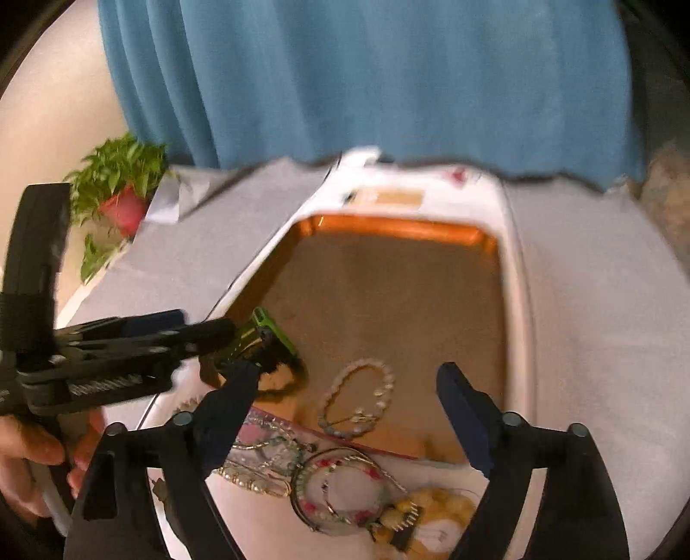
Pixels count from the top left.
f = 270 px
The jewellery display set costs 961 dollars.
farther from camera: the spot at pixel (444, 260) or the spot at pixel (169, 286)? It would be the spot at pixel (169, 286).
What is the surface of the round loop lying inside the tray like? It is bumpy, made up of a string of small pale beads.
Estimate depth: the blue curtain located at (367, 78). [cm] No need to be exact. 36 cm from the camera.
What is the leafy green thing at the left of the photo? It is a plant in a reddish pot.
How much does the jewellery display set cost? 961 dollars
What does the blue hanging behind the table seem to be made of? Fabric
